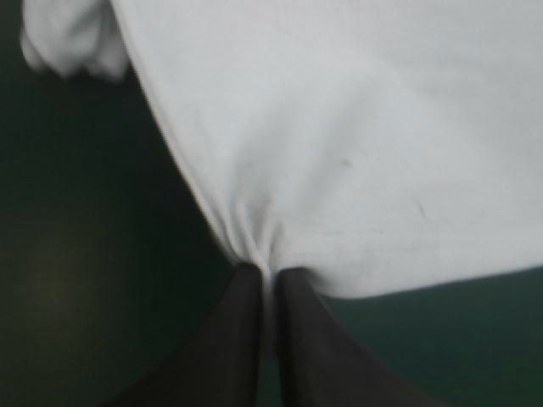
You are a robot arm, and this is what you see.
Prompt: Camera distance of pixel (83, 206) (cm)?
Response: 23.4

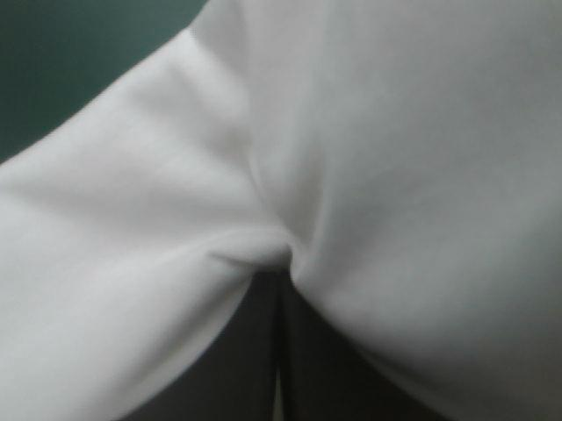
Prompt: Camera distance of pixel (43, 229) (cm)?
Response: 12.2

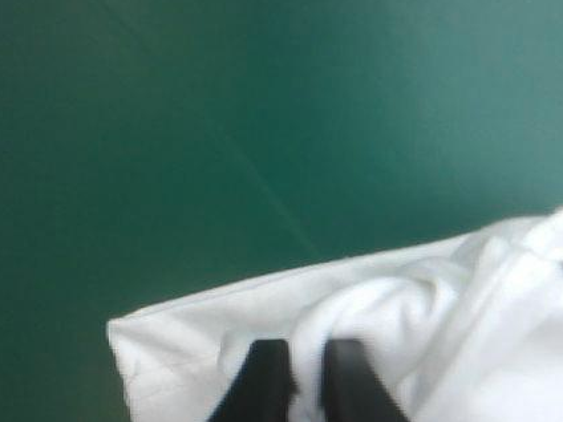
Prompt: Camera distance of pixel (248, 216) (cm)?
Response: 17.7

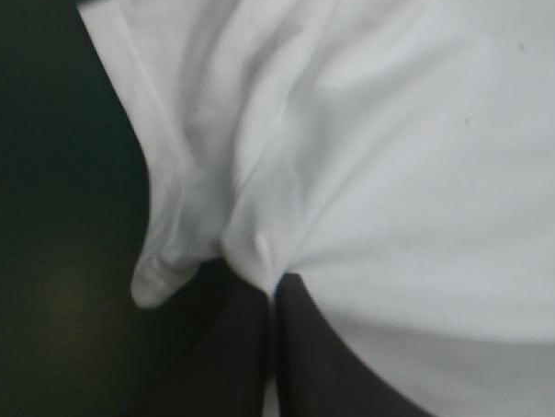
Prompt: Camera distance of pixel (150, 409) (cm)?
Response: 6.4

